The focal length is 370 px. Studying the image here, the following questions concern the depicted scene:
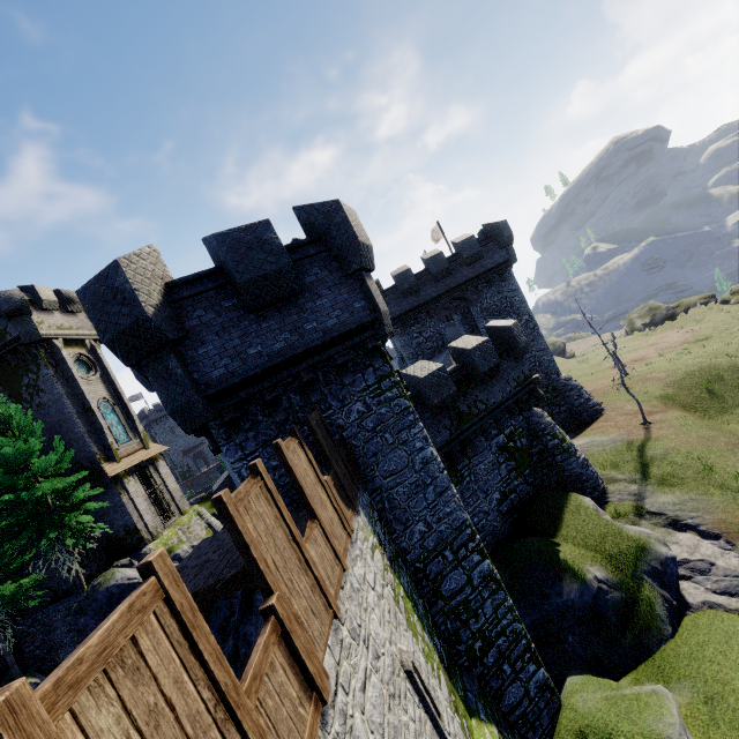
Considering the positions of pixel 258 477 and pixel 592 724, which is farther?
pixel 592 724

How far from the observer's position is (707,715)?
28.7 ft

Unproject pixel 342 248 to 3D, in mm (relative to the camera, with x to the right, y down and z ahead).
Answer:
(-704, -3130, 9586)

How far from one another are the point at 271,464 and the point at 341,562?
3.74 metres

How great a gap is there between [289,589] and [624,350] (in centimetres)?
6101

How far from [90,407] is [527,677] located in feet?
99.9

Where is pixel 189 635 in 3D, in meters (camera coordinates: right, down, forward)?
(-1.20, 1.79, 2.48)

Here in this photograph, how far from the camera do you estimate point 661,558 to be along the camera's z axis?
13.5m

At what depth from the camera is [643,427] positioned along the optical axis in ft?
72.4

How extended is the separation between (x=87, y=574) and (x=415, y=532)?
87.3 ft

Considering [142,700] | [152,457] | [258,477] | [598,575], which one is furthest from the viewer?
[152,457]

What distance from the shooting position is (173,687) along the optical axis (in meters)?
2.24

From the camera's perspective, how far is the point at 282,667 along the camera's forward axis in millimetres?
3264

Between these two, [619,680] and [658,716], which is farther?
[619,680]

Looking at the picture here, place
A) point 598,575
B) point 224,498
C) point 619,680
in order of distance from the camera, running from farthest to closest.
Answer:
point 598,575
point 619,680
point 224,498

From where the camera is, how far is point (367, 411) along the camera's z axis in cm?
991

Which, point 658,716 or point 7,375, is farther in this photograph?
point 7,375

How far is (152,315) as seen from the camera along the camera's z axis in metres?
7.29

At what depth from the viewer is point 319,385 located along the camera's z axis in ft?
31.1

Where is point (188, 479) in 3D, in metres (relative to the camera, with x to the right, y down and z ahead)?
(-37.38, 22.81, 76.44)

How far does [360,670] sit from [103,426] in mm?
29769

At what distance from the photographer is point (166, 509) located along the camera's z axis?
29922mm

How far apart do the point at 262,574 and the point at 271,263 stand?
6.65 m
